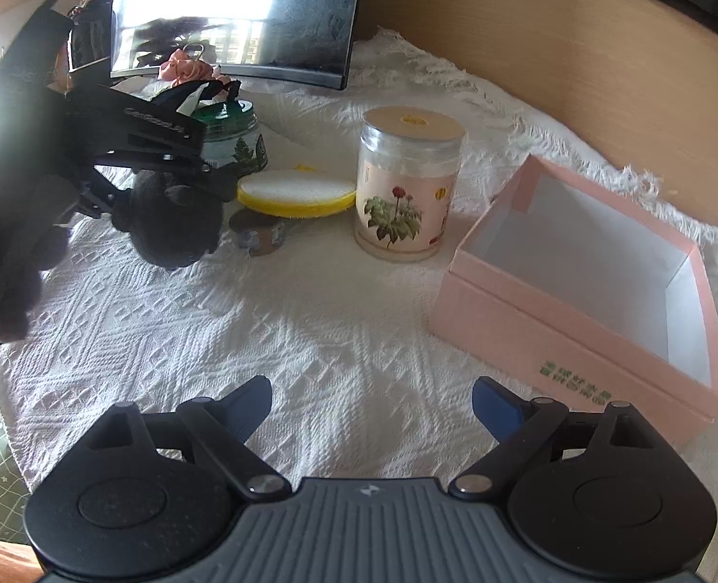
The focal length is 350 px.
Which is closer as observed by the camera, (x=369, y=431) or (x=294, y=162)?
(x=369, y=431)

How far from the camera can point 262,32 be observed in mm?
354

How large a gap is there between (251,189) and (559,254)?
27.7 centimetres

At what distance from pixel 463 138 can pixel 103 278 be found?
0.990 feet

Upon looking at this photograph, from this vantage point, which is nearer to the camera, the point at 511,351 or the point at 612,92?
the point at 511,351

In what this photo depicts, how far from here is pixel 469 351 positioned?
8.37 inches

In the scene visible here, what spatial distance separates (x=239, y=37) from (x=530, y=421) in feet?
1.748

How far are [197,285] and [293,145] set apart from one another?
23.6 centimetres

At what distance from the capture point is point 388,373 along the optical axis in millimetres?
204

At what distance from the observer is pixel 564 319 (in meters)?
0.158

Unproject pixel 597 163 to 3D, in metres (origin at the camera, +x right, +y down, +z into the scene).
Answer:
(0.263, -0.143, 0.308)

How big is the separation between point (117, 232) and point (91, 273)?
5.7cm

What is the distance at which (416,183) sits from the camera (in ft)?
0.731

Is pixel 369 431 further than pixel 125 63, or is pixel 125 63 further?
pixel 125 63

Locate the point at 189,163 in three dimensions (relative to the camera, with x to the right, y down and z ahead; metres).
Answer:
(-0.099, -0.075, 0.180)

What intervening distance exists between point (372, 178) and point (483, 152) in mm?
186

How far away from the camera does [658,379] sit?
0.442ft

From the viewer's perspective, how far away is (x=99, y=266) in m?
0.250

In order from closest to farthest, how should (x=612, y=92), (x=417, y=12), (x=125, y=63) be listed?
1. (x=612, y=92)
2. (x=417, y=12)
3. (x=125, y=63)

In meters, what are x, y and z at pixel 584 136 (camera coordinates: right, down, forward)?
(0.268, -0.187, 0.330)

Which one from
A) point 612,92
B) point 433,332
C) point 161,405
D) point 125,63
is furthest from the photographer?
point 125,63

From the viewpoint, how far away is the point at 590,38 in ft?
0.828

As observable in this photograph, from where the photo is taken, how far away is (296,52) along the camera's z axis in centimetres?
34.4
